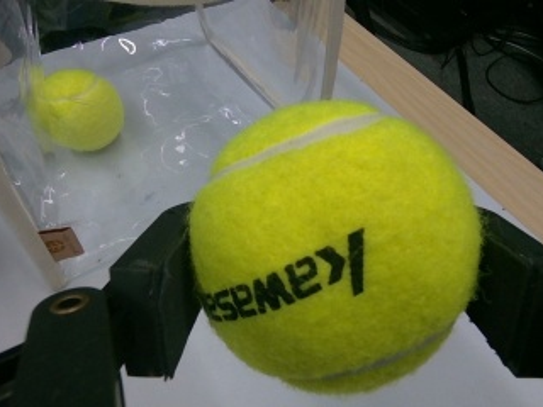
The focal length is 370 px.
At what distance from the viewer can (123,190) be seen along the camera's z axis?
31.9 centimetres

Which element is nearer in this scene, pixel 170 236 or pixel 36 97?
pixel 170 236

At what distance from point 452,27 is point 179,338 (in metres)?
1.693

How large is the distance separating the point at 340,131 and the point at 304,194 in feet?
0.047

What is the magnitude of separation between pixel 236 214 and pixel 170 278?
0.061 ft

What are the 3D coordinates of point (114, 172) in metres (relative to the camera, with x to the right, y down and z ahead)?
(-0.135, -0.027, 0.328)

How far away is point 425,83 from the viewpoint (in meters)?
0.440

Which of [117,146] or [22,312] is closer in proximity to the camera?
[22,312]

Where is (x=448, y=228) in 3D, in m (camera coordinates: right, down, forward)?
(0.032, 0.004, 0.065)

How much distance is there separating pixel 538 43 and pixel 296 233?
1.962 metres

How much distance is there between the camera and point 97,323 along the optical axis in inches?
2.42

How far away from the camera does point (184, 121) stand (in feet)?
1.196

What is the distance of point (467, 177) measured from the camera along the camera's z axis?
1.126 feet

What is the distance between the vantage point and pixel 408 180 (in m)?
0.064

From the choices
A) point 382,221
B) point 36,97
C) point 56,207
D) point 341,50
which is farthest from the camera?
point 341,50

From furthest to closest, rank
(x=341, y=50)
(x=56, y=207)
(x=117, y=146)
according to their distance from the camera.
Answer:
(x=341, y=50), (x=117, y=146), (x=56, y=207)

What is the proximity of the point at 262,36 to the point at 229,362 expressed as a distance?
14.29 inches

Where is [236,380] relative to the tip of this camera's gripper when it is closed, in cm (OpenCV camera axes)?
(-3.8, 11.0, 13.1)

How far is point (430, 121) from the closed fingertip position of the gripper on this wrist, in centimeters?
34.9

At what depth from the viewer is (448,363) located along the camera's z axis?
25.0 centimetres

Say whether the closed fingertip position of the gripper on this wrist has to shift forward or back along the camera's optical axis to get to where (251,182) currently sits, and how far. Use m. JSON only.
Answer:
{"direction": "back", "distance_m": 0.042}

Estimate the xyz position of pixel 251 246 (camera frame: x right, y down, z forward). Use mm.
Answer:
(-3, 8, 67)

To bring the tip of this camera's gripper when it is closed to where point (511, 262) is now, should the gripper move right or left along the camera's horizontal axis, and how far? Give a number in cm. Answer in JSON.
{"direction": "right", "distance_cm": 3.2}

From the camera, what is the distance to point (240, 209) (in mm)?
69

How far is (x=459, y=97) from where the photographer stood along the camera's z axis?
4.397 ft
